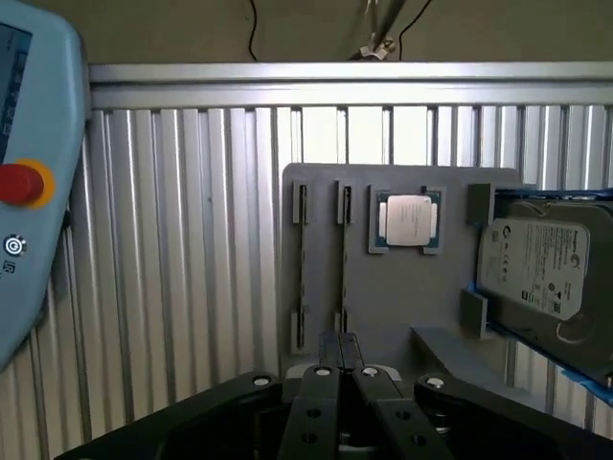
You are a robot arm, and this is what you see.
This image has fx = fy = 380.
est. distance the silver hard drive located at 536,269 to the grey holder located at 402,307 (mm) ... 116
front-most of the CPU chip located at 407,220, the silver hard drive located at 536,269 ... silver hard drive
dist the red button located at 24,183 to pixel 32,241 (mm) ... 49
